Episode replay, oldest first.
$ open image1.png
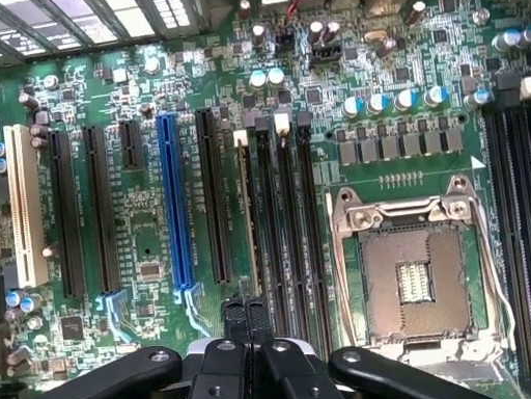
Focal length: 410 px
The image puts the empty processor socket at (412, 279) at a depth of 20 centimetres.
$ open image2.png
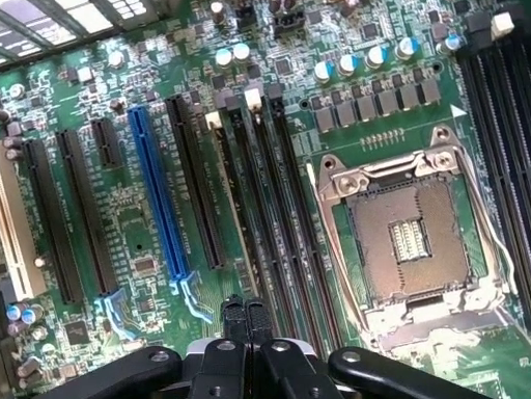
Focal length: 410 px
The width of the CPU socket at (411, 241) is 8 centimetres.
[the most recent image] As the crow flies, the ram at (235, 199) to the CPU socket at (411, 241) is 9 centimetres.
